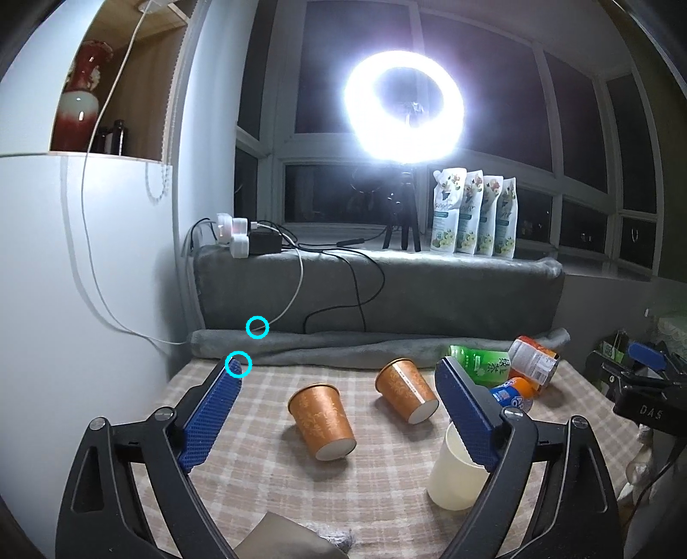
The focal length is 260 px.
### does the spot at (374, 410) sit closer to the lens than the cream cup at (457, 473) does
no

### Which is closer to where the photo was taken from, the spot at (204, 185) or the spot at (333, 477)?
the spot at (333, 477)

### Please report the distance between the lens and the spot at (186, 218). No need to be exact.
50 cm

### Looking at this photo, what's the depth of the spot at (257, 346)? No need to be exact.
47 cm

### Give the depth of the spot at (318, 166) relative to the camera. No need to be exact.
116 cm

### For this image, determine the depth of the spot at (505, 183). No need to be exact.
60 cm

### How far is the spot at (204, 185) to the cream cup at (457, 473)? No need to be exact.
72 cm

